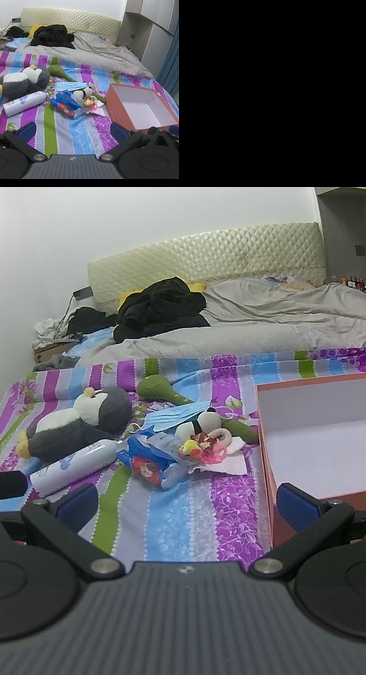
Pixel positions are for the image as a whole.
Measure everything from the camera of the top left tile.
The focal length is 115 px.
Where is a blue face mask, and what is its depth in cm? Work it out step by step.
Location: (69, 86)
Opposite edges: (55, 86), (87, 85)
Apparent size = √((87 - 55)² + (86 - 85)²) = 32 px
True size ≈ 18.3 cm
Depth = focal length × true size / apparent size = 115 × 18.3 / 32 = 65.8 cm
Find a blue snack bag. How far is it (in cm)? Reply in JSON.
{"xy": [66, 106], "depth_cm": 51.7}
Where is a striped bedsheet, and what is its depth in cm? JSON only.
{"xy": [58, 138], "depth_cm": 42.1}
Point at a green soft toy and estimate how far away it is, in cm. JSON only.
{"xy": [99, 98], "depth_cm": 62.7}
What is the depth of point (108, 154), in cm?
6.1
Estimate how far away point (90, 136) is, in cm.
44.7
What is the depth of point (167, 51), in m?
1.734
